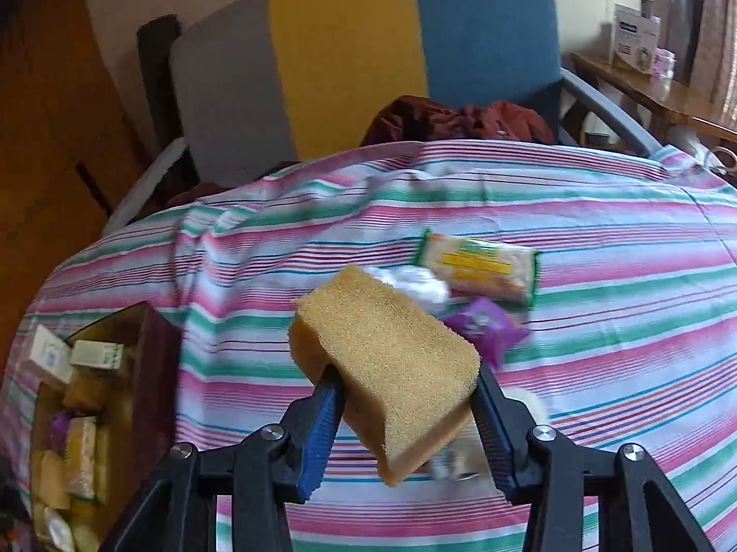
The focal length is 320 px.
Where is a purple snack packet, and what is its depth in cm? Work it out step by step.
Pixel: (481, 323)
Edges: (465, 306), (509, 348)
Size in pixels = √((509 - 465)² + (348 - 306)²) = 61 px
Real size ≈ 4.3 cm
Distance = focal length · real size / size in pixels = 320 · 4.3 / 61 = 22.6 cm
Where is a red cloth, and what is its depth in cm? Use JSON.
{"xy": [412, 117], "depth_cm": 51.4}
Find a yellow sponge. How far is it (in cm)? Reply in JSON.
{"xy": [409, 374], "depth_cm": 10.2}
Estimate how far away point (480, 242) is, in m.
0.269
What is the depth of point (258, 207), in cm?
40.2
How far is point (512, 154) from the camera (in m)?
0.353
